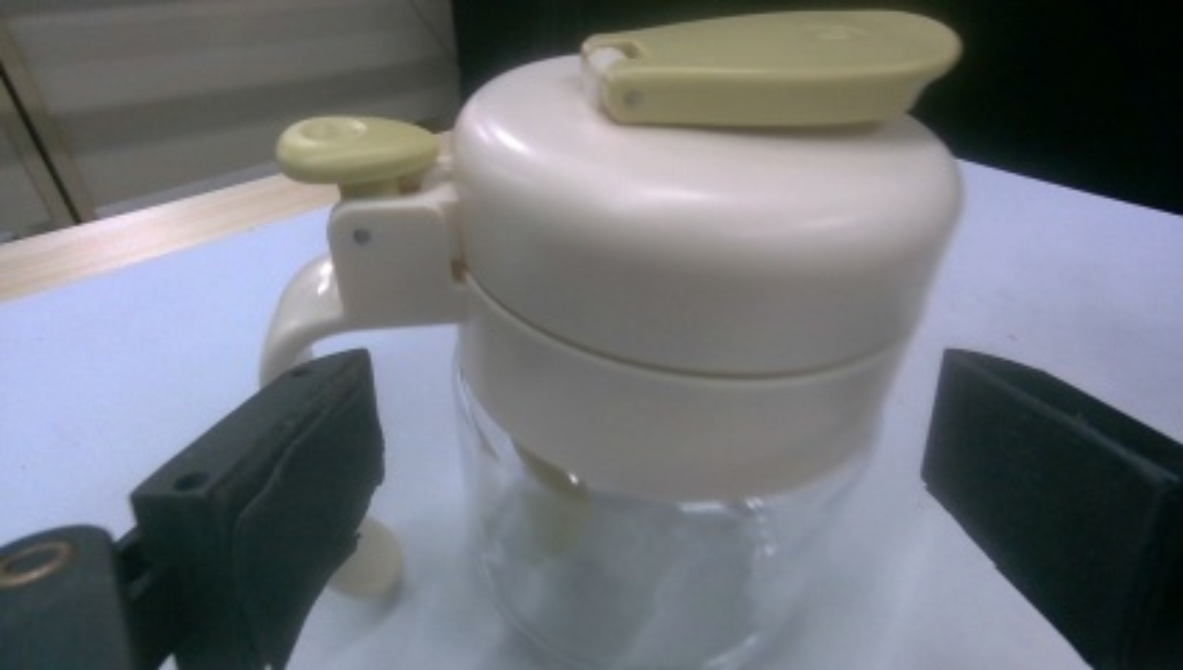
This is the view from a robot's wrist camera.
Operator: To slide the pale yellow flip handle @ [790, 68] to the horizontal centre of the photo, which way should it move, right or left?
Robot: left
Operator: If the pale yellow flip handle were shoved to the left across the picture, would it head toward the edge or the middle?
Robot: the middle
